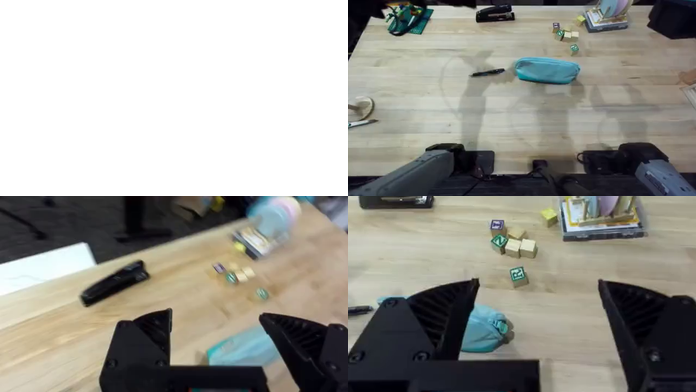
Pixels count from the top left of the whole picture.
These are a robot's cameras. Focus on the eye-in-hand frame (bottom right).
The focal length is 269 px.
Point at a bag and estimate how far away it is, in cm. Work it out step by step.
Pixel: (481, 331)
Endpoints: (481, 352), (493, 309)
Span in pixels = sqrt((493 - 481)^2 + (352 - 309)^2) = 45 px
Physical span ≈ 8.1 cm
Depth = focal length * physical span / span in pixels = 269 * 8.1 / 45 = 48.4 cm
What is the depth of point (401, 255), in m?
0.620
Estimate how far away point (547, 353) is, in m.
0.496
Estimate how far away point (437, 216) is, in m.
0.679
